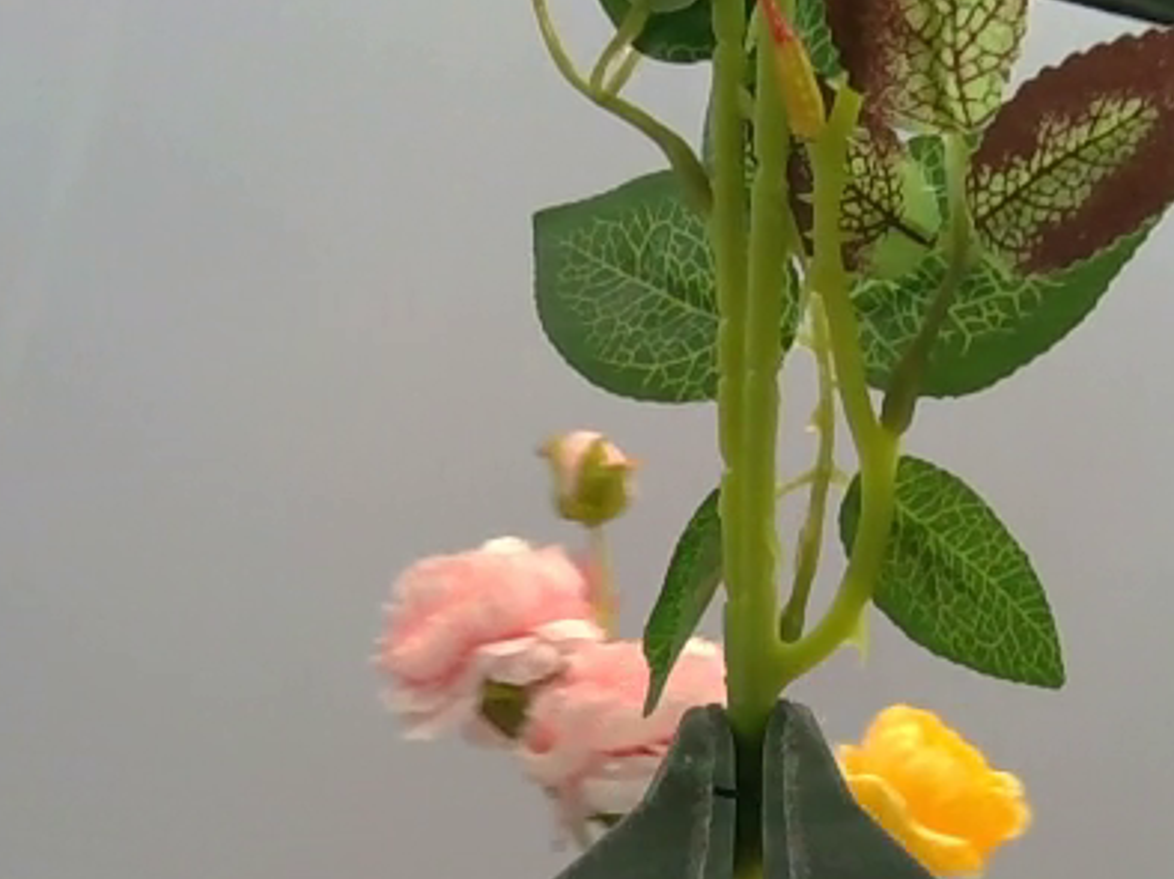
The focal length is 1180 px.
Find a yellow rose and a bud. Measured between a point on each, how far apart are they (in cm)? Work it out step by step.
Yellow rose: at (919, 776), depth ≈ 33.4 cm
Bud: at (588, 463), depth ≈ 38.4 cm
Difference across the image ≈ 13.9 cm
Depth difference = 38.4 - 33.4 = 5.0 cm
Total distance = √(difference across the image² + depth difference²) = √(13.9² + 5.0²) = 14.8 cm
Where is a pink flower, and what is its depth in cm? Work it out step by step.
Position in the image: (496, 612)
Edge pixels: (387, 706), (563, 549)
Apparent size = √((563 - 387)² + (706 - 549)²) = 236 px
Real size ≈ 7.3 cm
Depth = focal length · real size / apparent size = 1180 · 7.3 / 236 = 36.5 cm
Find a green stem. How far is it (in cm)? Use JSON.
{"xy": [698, 201], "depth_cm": 13.9}
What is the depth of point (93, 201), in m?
0.684
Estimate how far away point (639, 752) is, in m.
0.336
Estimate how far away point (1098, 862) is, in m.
0.706
